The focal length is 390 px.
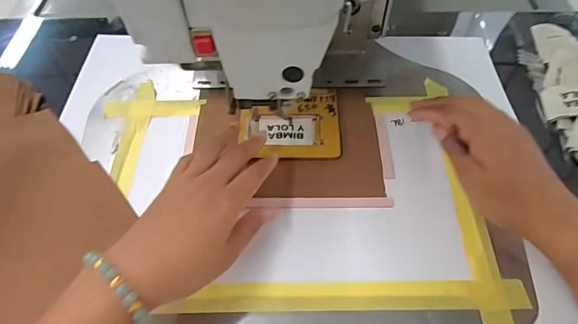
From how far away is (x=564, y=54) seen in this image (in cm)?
44.5

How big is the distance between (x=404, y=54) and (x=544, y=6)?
244 millimetres

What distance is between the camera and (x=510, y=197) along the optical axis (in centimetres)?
29.5

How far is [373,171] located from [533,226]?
14.6cm

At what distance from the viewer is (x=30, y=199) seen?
1.291 ft

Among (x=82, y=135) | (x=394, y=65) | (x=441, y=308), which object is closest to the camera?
(x=441, y=308)

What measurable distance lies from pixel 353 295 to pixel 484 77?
307 millimetres

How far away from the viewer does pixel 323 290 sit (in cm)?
33.4

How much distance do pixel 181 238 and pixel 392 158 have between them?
0.741ft

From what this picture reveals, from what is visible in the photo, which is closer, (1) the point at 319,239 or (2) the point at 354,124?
(1) the point at 319,239

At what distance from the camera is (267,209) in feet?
1.088

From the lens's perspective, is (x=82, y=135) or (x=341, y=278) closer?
(x=341, y=278)

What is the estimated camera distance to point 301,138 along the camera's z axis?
41.3cm

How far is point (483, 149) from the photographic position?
30.8cm

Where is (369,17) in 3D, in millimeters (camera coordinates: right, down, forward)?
(88, -159, 430)

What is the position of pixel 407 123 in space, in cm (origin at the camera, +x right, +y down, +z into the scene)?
(12.9, -4.2, 42.2)

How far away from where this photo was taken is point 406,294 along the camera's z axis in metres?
0.329

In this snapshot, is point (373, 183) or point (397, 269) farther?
point (373, 183)

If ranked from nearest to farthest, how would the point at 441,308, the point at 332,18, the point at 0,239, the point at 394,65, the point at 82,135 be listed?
1. the point at 332,18
2. the point at 441,308
3. the point at 0,239
4. the point at 82,135
5. the point at 394,65

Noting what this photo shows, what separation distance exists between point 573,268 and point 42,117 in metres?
0.529

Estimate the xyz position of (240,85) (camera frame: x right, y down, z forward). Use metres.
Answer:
(-0.041, -0.064, 0.328)

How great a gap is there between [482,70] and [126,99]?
42.0 centimetres

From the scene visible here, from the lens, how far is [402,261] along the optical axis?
344 millimetres
